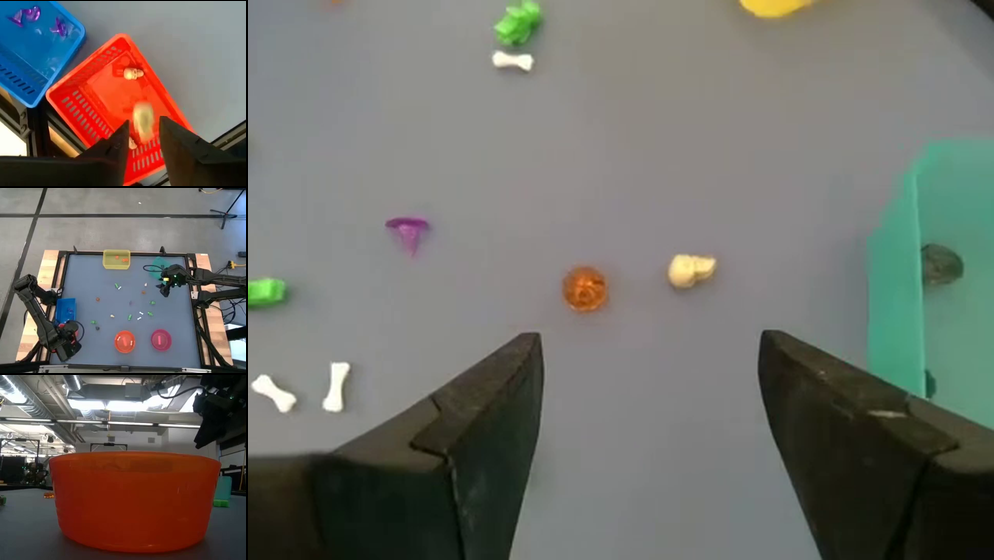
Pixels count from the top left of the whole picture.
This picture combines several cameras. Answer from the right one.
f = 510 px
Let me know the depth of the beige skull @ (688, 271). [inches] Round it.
10 inches

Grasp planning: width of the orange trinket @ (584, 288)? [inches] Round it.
1 inch

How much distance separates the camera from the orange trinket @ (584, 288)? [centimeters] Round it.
26 centimeters

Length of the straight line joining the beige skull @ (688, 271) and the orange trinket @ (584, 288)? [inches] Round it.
2 inches

